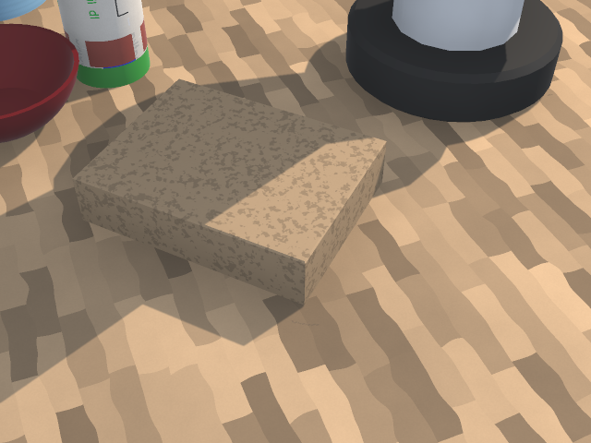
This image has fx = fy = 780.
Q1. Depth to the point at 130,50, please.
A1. 497 millimeters.

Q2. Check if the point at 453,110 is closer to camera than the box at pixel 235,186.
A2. No.

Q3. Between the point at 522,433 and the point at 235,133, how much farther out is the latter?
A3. 95 millimeters.

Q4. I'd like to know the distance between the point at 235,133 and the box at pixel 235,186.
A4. 44 millimeters.

